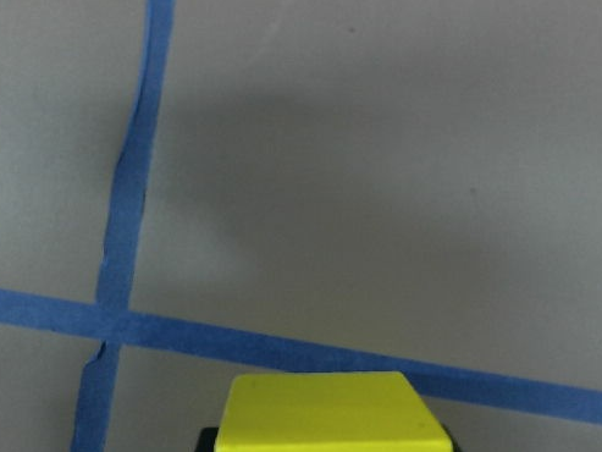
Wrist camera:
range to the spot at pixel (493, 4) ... 0.171 meters.
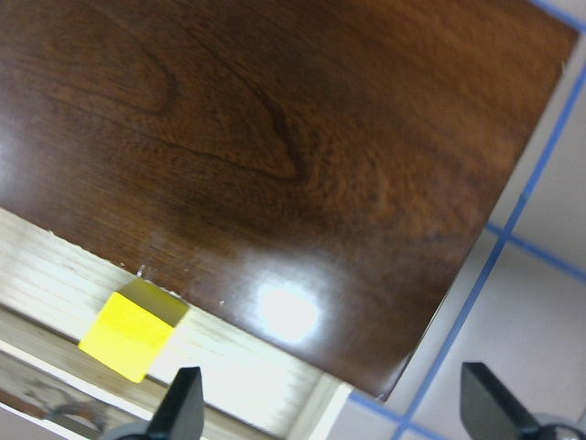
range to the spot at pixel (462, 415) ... 0.145 meters.
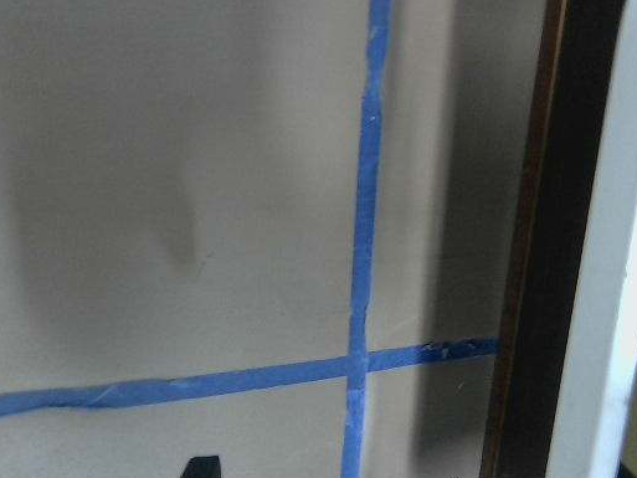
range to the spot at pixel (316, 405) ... 0.269 meters.
